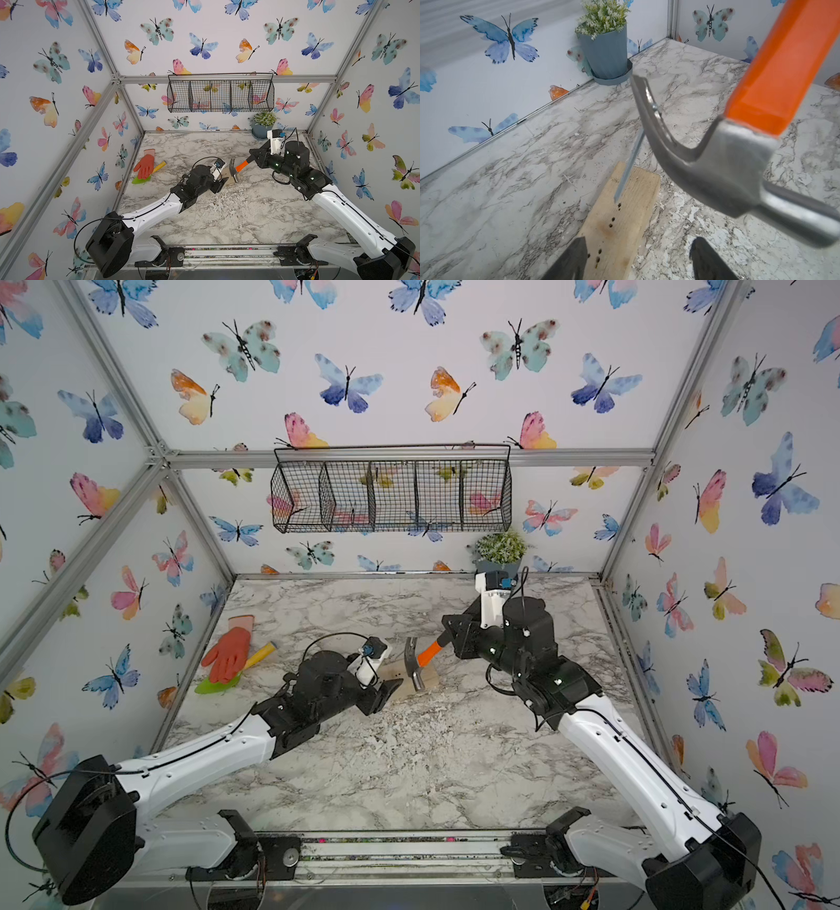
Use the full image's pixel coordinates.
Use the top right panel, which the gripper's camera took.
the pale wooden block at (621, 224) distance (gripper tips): 6 inches.
